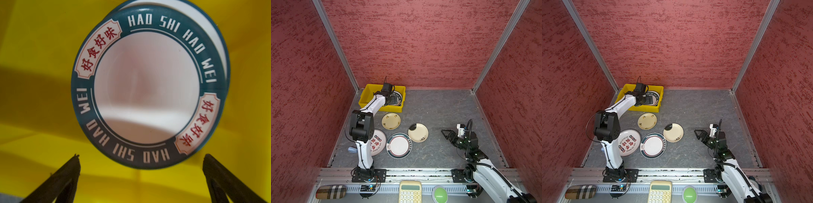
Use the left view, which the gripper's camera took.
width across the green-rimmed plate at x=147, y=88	179 mm
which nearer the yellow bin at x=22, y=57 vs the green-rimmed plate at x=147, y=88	the green-rimmed plate
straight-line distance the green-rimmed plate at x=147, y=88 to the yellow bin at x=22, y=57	200 mm
